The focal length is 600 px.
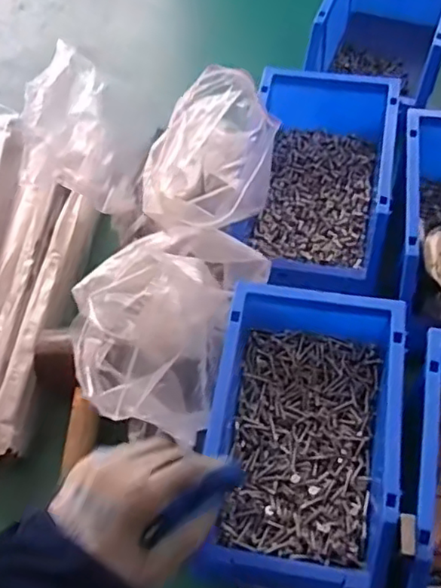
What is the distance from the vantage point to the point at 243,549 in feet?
1.734

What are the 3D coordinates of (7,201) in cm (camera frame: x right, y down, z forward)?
(-25.8, -11.3, 73.4)

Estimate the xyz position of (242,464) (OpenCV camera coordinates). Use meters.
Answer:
(0.020, 0.155, 0.556)

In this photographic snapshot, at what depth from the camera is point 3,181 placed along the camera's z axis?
74.1cm

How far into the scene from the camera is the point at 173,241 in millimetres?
594

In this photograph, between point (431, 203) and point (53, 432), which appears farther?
point (431, 203)

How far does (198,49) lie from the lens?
0.943 meters

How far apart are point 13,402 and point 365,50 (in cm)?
65.8

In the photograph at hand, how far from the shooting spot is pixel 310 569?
0.514m

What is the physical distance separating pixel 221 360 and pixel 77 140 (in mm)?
344

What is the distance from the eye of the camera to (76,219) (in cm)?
70.4

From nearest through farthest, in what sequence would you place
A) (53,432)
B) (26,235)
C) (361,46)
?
(53,432) → (26,235) → (361,46)

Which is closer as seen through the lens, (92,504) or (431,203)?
(92,504)

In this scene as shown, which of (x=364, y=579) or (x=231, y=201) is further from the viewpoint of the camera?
(x=231, y=201)

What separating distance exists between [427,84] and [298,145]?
17.2 cm

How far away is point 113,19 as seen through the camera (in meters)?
0.929

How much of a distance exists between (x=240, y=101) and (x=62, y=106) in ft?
0.689

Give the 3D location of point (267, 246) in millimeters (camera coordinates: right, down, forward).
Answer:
(55, -56, 696)

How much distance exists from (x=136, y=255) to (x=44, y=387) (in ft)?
0.540

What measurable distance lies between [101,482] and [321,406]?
10.53 inches

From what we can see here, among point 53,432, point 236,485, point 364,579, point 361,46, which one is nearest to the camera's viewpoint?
point 364,579

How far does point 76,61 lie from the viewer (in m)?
0.702

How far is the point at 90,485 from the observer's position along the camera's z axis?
368 millimetres
